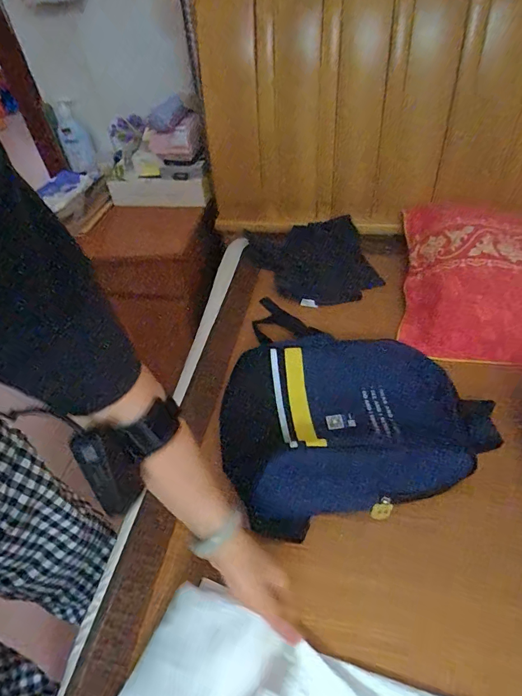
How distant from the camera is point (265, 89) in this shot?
94.3 centimetres

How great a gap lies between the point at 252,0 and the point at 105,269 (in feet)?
2.246

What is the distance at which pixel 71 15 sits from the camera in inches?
38.51

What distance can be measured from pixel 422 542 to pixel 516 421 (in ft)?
0.804

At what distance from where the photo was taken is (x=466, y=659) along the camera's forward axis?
459mm

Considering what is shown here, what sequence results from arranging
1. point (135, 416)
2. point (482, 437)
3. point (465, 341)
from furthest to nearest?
point (465, 341) > point (482, 437) > point (135, 416)

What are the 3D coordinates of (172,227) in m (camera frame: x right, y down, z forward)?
(-0.229, -0.314, 1.048)

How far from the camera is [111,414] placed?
336 mm

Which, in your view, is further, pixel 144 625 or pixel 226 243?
pixel 226 243

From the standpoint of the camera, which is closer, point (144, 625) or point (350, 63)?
point (144, 625)

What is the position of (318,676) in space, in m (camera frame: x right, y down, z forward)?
(0.061, 0.350, 0.430)

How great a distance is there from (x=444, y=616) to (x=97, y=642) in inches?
16.49

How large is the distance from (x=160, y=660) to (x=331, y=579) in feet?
0.733

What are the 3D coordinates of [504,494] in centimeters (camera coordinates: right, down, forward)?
(34.1, 20.5, 56.4)

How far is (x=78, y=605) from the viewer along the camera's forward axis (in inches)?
28.00

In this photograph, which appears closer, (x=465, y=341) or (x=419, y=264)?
(x=465, y=341)

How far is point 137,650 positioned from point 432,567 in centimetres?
37.6

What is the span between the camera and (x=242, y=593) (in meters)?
0.376

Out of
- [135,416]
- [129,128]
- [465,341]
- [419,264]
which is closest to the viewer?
[135,416]

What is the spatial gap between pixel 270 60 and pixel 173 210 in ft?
1.319

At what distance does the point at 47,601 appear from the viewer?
0.643m

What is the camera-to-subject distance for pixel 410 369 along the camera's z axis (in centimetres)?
67.4

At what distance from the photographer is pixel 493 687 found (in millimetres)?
438
